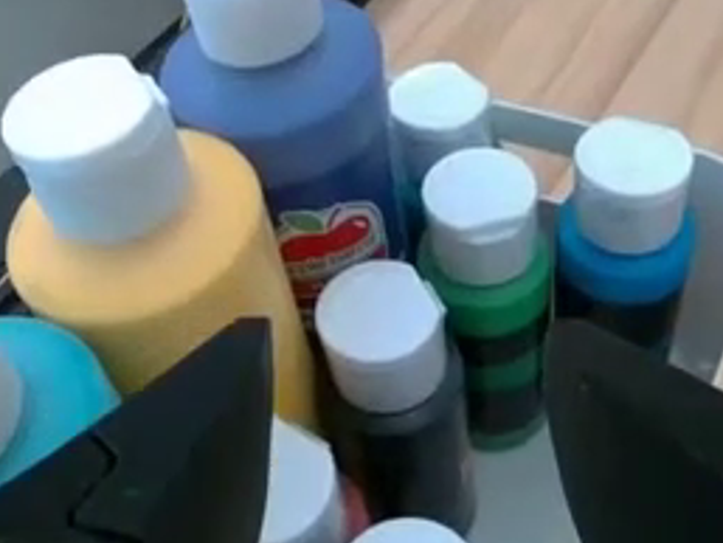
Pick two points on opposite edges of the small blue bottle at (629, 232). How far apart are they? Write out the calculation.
Actual size ~ 3.3 cm
Opposite edges: (558, 215), (692, 248)
Size in pixels = sqrt((692 - 558)**2 + (248 - 215)**2) = 138 px
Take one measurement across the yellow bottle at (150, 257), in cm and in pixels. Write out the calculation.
Actual size ~ 4.5 cm
Opposite edges: (22, 297), (264, 223)
Size in pixels = sqrt((264 - 22)**2 + (297 - 223)**2) = 253 px
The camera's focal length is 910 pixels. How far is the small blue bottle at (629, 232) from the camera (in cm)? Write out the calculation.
Distance from the camera = focal length * actual size / size in pixels = 910 * 3.3 / 138 = 21.8 cm
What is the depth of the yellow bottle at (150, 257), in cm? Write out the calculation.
Distance from the camera = focal length * actual size / size in pixels = 910 * 4.5 / 253 = 16.2 cm
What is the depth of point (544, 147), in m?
0.26
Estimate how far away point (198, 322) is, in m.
0.16
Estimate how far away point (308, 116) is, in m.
0.18
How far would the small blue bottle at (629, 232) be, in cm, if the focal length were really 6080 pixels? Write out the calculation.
Distance from the camera = focal length * actual size / size in pixels = 6080 * 3.3 / 138 = 145.4 cm
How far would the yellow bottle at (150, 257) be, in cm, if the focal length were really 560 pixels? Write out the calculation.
Distance from the camera = focal length * actual size / size in pixels = 560 * 4.5 / 253 = 10.0 cm
